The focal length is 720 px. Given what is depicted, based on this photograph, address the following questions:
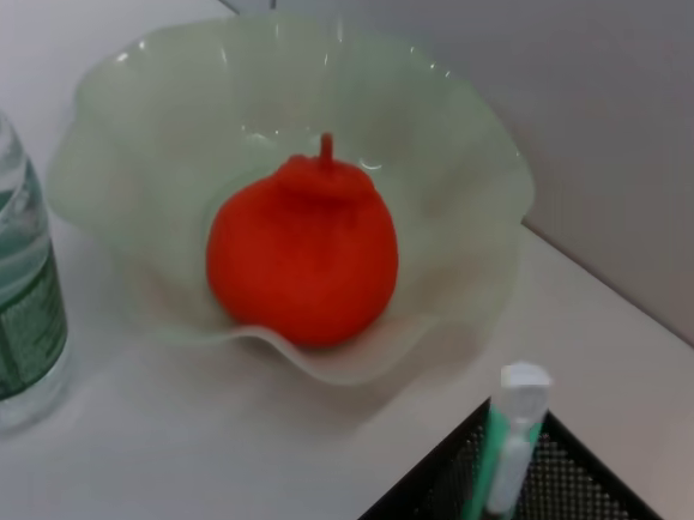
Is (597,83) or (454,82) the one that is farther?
(454,82)

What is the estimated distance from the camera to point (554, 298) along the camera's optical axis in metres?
0.38

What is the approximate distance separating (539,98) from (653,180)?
0.07 m

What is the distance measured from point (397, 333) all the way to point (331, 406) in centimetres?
4.3

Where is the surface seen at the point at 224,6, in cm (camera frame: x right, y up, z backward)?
(-8.1, 16.8, -48.4)

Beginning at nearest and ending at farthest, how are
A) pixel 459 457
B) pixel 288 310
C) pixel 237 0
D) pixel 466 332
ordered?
pixel 459 457 → pixel 288 310 → pixel 466 332 → pixel 237 0

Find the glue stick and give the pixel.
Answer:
(514, 441)

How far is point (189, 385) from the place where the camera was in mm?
315

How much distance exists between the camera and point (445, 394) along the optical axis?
331 mm

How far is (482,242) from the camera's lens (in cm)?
34.0

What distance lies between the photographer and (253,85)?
1.302 feet

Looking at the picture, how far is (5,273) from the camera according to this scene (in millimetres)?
224

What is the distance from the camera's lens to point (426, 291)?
34.8 cm

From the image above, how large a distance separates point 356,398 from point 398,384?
21mm

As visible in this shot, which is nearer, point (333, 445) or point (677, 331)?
point (333, 445)

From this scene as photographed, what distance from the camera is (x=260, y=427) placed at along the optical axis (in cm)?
30.8

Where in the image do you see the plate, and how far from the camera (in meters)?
[454,144], 0.370 meters

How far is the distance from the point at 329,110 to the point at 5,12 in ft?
0.69

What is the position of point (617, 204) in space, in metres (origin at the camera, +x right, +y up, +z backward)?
(0.133, 0.027, -0.354)
